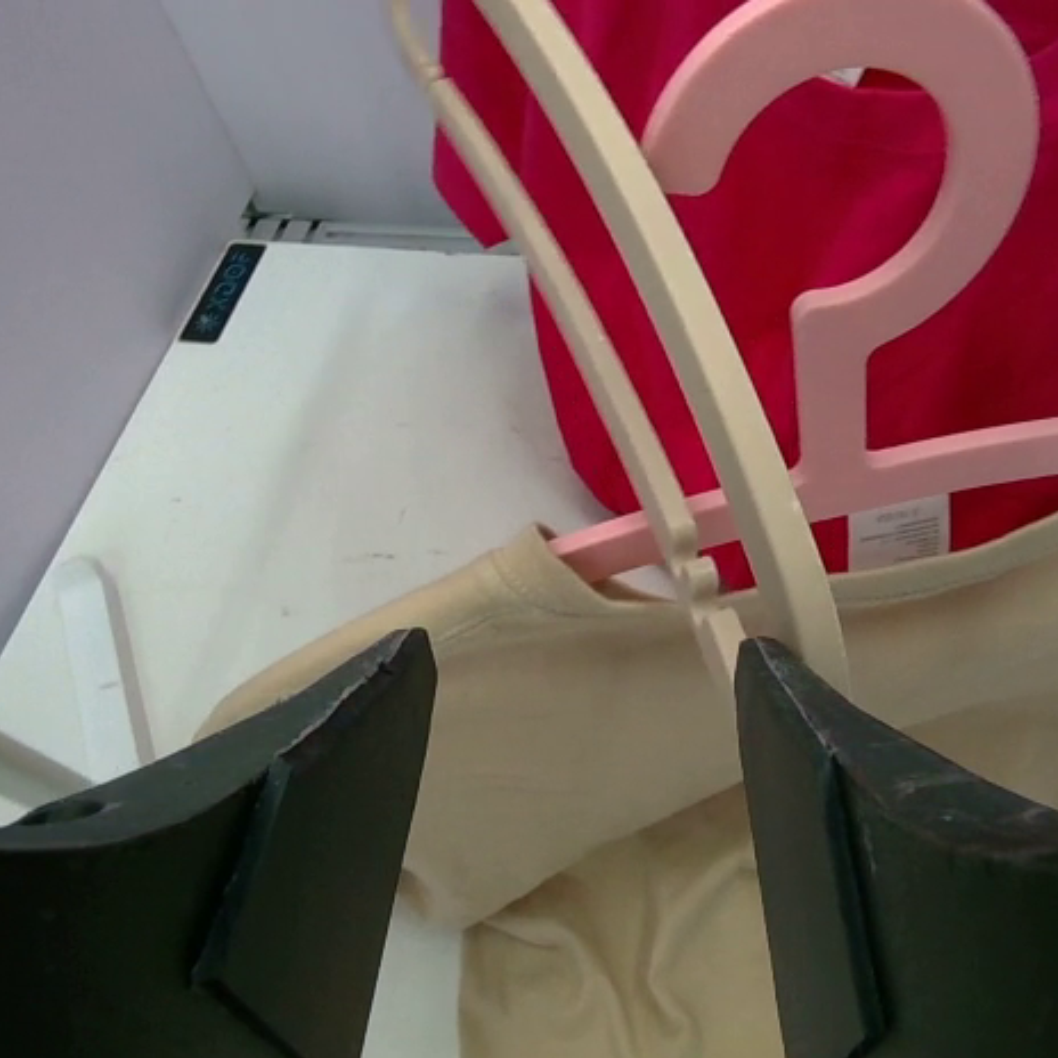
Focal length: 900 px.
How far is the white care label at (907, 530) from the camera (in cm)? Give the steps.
Actual span ≈ 2.9 cm
Edges: (851, 543), (949, 522)
Apparent span = sqrt((949 - 851)^2 + (543 - 522)^2) = 100 px
Distance = focal length * actual span / apparent span = 900 * 2.9 / 100 = 26.1 cm
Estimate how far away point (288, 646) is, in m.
0.556
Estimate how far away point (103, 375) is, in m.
0.641
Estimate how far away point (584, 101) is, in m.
0.142
